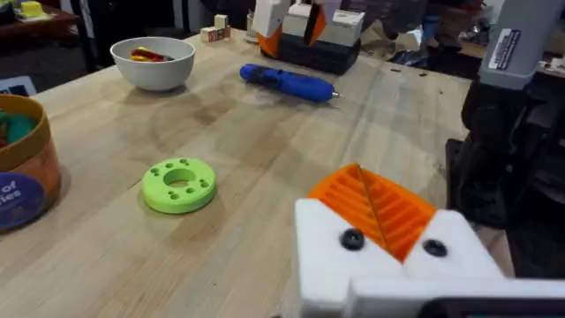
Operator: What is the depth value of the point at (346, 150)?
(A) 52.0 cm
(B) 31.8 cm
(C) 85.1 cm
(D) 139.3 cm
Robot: (A)
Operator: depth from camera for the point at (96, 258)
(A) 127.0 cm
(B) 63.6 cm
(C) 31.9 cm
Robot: (C)
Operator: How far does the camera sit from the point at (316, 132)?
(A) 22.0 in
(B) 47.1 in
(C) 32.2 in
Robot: (A)
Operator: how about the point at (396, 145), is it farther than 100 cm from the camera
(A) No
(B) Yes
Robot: (A)
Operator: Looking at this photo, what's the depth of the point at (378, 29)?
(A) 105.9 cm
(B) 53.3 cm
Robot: (A)
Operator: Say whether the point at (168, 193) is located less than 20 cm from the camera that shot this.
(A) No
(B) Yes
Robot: (A)
